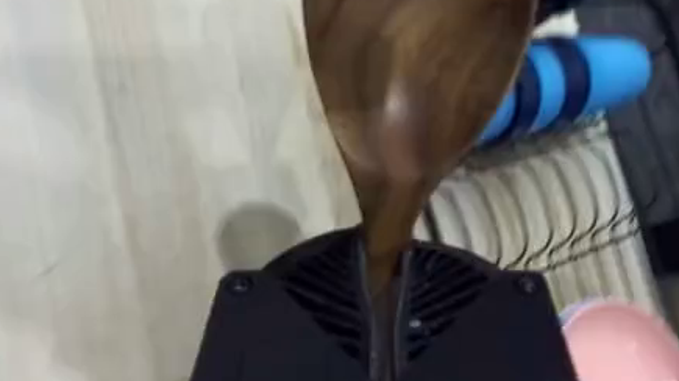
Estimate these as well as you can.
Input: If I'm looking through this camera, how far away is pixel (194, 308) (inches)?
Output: 14.4 in.
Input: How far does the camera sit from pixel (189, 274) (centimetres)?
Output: 36.9 cm.
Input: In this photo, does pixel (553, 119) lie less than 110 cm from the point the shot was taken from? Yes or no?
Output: Yes.
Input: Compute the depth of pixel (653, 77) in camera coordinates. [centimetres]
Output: 199.1 cm.
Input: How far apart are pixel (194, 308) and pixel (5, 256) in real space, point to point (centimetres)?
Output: 10.8 cm.
